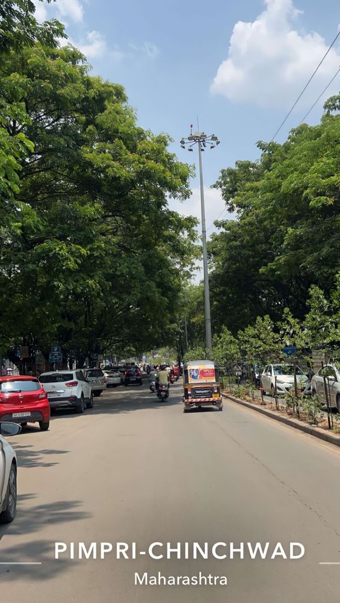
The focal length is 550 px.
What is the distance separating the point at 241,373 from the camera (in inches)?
1262

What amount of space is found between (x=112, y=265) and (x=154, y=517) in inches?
655

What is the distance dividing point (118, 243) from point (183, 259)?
9.55m

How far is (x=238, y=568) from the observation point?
4.62 m

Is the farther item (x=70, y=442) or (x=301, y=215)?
(x=301, y=215)

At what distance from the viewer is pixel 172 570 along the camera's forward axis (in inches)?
183

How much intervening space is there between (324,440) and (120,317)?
34769mm

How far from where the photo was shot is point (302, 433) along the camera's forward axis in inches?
506

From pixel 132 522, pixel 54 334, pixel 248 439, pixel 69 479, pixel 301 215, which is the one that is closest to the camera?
pixel 132 522

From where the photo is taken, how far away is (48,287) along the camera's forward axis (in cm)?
1987

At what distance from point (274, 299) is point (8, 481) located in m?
33.7

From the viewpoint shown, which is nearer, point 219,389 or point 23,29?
point 23,29

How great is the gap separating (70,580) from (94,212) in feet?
58.4

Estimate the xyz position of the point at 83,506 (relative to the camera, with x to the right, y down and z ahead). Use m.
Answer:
(-1.03, 2.46, 6.58)

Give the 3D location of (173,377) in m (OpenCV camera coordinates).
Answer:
(0.29, 7.03, 50.95)

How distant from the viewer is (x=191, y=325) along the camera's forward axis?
6594 cm

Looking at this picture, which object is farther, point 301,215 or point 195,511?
point 301,215

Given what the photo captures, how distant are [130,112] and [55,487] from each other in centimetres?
2078

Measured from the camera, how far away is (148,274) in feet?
77.0

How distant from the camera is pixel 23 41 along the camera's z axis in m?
9.27

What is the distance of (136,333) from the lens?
180 ft

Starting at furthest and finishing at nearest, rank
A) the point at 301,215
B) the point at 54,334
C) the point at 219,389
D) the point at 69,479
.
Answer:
the point at 54,334 > the point at 301,215 > the point at 219,389 > the point at 69,479

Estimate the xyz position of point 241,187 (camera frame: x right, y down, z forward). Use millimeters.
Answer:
(4574, -7338, 35255)
